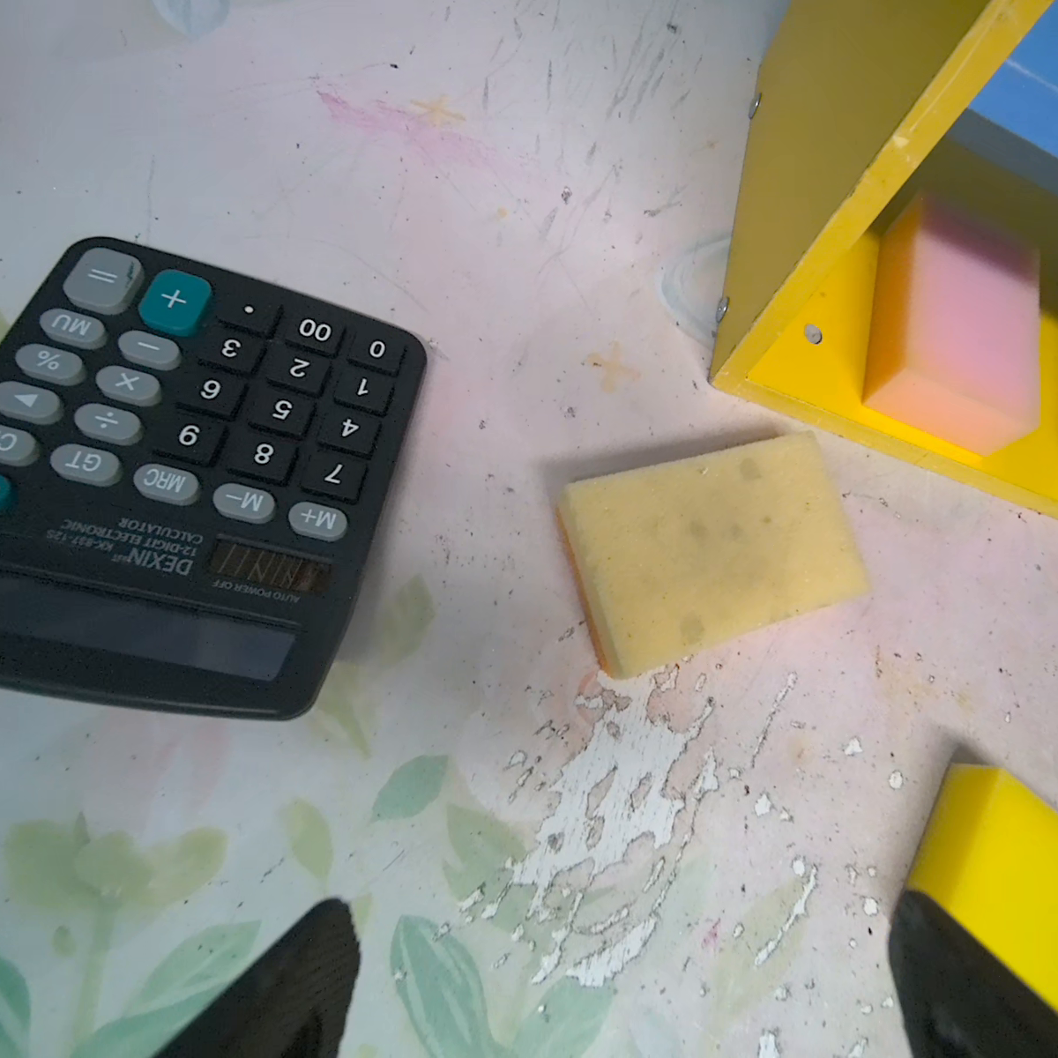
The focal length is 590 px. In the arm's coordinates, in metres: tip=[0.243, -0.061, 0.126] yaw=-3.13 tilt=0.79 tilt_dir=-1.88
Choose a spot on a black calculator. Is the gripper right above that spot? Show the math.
Black calculator: at (122, 458)
Going straight down, the gripper lands at: (503, 833)
Error right in the image: about -0.121 m
Error up in the image: about 0.106 m
Image right, in the arm's axes = (cos(yaw), sin(yaw)) = (cos(-3.13), sin(-3.13)) = (-1.000, -0.012)
Image up, in the arm's axes = (-sin(yaw), cos(yaw)) = (0.012, -1.000)
Move = error right * image right + error up * image up = -0.121 * (-1.000, -0.012) + 0.106 * (0.012, -1.000) = (0.122, -0.105) m
New position = tip + move = (0.243, -0.061) + (0.122, -0.105) = (0.365, -0.166) m
Distance to move = sqrt(0.122^2 + (-0.105)^2) = 0.161 m
Lined up (within 0.02 m)? 0.161 >= 0.02, so no
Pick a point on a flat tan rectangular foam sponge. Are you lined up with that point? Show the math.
Flat tan rectangular foam sponge: at (712, 555)
Going straight down, the gripper lands at: (503, 833)
Error right in the image: about 0.074 m
Error up in the image: about 0.093 m
Image right, in the arm's axes = (cos(yaw), sin(yaw)) = (cos(-3.13), sin(-3.13)) = (-1.000, -0.012)
Image up, in the arm's axes = (-sin(yaw), cos(yaw)) = (0.012, -1.000)
Move = error right * image right + error up * image up = 0.074 * (-1.000, -0.012) + 0.093 * (0.012, -1.000) = (-0.073, -0.094) m
New position = tip + move = (0.243, -0.061) + (-0.073, -0.094) = (0.170, -0.155) m
Distance to move = sqrt((-0.073)^2 + (-0.094)^2) = 0.119 m
Lined up (within 0.02 m)? 0.119 >= 0.02, so no
